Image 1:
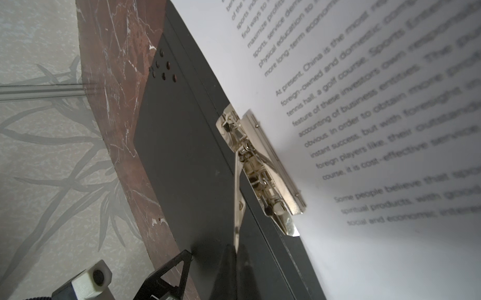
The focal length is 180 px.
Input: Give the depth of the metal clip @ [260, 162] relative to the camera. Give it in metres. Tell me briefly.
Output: The depth is 0.13 metres.
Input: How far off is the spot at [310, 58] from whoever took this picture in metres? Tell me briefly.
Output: Close to 0.09 metres.
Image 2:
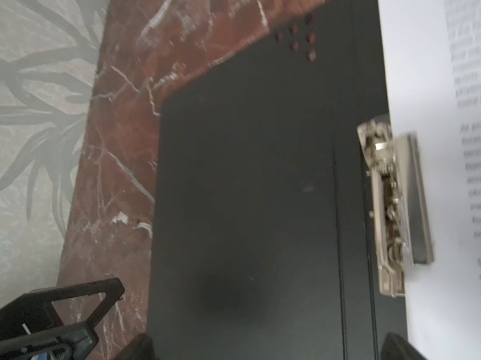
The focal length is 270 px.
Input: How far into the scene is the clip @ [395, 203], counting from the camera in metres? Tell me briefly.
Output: It's 0.16 metres away.
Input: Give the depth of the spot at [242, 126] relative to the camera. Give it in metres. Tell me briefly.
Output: Maybe 0.26 metres.
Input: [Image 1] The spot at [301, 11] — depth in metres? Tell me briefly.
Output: About 0.09 metres.
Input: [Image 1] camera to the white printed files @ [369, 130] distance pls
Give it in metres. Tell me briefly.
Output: I'd say 0.08 metres.
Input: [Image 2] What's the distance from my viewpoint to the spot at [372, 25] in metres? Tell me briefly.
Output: The camera is 0.19 metres from the spot at [372, 25].
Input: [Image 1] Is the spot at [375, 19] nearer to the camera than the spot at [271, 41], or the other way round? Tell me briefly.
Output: Looks like the spot at [375, 19].
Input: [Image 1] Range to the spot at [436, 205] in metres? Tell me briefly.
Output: 0.08 metres.
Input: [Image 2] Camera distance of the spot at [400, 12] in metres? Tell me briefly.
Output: Close to 0.17 metres.
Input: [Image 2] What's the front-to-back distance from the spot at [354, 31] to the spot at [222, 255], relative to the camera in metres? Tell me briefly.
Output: The gap is 0.05 metres.
